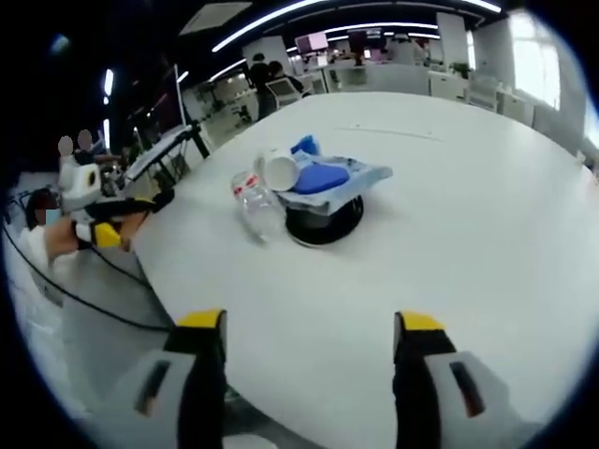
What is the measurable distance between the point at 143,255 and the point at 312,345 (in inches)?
16.90

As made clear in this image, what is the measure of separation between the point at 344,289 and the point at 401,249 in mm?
83

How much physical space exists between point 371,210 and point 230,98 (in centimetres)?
556.4

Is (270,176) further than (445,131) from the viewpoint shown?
No

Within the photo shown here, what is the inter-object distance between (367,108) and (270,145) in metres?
0.402

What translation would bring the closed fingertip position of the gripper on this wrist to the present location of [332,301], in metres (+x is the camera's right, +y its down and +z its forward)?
(0.014, 0.021, 0.063)

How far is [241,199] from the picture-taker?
10.86 inches

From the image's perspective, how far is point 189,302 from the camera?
0.227 meters

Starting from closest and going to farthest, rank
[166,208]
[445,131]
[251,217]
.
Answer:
[251,217], [445,131], [166,208]

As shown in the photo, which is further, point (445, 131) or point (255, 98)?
point (255, 98)

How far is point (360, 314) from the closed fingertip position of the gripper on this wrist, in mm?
68

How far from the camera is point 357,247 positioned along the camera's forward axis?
0.229 metres

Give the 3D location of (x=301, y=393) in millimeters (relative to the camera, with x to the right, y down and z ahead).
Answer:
(-6, 151, 131)

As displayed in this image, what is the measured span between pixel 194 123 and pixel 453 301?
0.911 m

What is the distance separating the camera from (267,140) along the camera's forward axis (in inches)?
22.28

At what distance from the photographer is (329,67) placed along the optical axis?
267.9 centimetres

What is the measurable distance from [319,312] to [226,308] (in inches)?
4.50

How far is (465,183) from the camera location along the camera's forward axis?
250 mm

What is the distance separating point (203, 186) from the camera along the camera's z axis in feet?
1.534

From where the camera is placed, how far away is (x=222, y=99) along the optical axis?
4137 mm

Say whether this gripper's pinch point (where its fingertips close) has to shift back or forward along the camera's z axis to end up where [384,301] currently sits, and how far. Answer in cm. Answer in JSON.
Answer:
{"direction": "forward", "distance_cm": 4.8}

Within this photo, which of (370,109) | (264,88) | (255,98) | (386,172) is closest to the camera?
(386,172)

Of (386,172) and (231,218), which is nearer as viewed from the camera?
(386,172)

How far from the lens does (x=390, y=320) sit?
0.161 meters

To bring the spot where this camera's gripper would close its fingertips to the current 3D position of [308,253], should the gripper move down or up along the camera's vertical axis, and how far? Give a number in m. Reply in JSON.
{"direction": "up", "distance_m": 0.022}

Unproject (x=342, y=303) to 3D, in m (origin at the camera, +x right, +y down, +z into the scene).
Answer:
(0.034, 0.078, 0.187)

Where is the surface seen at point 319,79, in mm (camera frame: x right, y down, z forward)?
(218, -2824, 2953)
